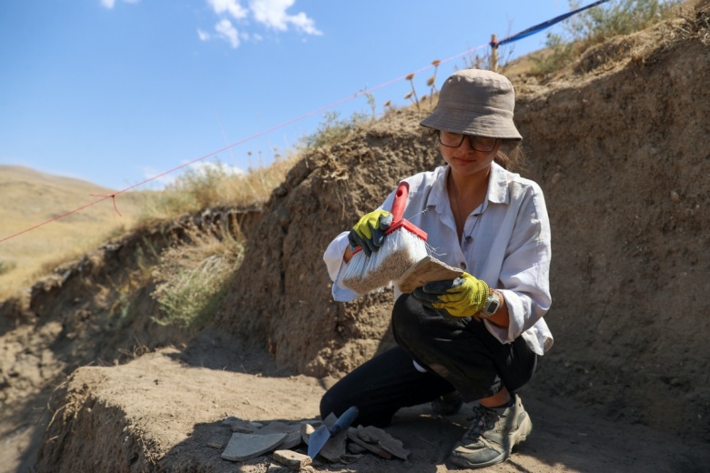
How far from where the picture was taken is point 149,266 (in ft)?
25.5

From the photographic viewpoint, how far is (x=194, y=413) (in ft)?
9.79

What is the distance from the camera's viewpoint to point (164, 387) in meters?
3.50

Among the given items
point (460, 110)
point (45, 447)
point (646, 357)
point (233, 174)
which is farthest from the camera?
point (233, 174)

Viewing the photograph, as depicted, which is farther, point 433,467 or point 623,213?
point 623,213

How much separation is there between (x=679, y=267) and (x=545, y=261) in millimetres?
1601

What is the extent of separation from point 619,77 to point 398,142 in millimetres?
1652

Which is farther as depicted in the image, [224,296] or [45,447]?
[224,296]

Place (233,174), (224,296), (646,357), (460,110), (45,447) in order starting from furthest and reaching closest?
(233,174) > (224,296) > (45,447) > (646,357) > (460,110)

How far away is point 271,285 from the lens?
188 inches

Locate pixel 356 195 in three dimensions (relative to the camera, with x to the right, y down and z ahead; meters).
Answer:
(0.01, -0.32, 4.41)

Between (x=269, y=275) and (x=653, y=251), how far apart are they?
2889mm

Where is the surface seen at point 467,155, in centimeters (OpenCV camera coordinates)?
(47, -33, 235)

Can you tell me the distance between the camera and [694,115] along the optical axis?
11.3 feet

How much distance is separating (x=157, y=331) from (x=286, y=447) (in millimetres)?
4863

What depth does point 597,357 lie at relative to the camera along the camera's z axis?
139 inches

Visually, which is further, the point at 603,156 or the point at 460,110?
the point at 603,156

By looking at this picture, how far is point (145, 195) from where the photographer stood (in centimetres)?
901

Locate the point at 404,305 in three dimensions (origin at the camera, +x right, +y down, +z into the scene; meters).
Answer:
(0.21, 0.29, 2.43)

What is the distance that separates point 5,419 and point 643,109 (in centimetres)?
800

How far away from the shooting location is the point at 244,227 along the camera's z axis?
279 inches

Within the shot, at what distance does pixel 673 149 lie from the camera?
3.54 meters

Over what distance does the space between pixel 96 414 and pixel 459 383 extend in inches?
87.9
